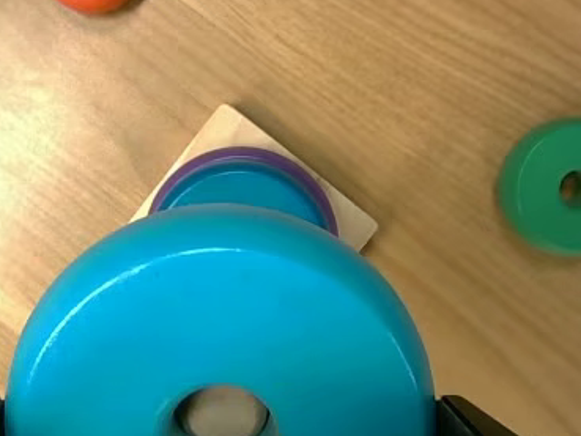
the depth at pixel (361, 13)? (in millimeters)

270 millimeters

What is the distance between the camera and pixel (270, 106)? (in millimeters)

272 millimeters

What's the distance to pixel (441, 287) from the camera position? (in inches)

11 inches

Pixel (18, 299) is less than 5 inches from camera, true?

no

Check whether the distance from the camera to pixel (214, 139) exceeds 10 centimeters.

yes

